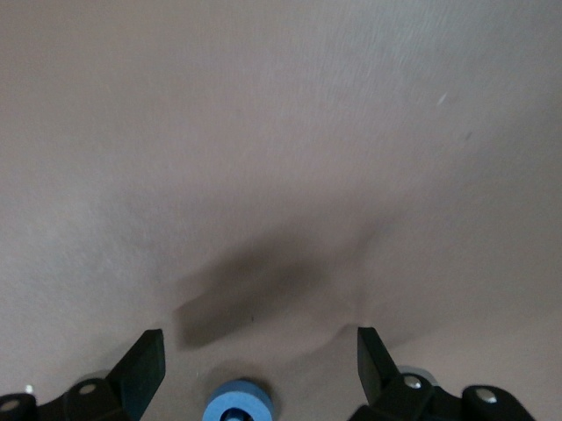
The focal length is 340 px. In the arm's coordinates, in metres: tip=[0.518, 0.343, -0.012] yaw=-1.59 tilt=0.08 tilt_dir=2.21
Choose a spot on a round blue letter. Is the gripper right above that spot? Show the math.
Round blue letter: at (239, 405)
Going straight down, the gripper lands at: (260, 335)
Gap right in the picture ≈ -0.008 m
Gap up in the picture ≈ -0.028 m
Picture right, in the arm's axes = (cos(yaw), sin(yaw)) = (cos(-1.59), sin(-1.59)) = (-0.019, -1.000)
Picture up, in the arm's axes = (-sin(yaw), cos(yaw)) = (1.000, -0.019)
Move = gap right × picture right + gap up × picture up = -0.008 × (-0.019, -1.000) + (-0.028) × (1.000, -0.019) = (-0.028, 0.009) m
Goal = tip + move = (0.518, 0.343) + (-0.028, 0.009) = (0.490, 0.352) m
Length of the move = √((-0.028)² + 0.009²) = 0.029 m
Lined up (within 0.02 m)? 0.029 ≥ 0.02, so no
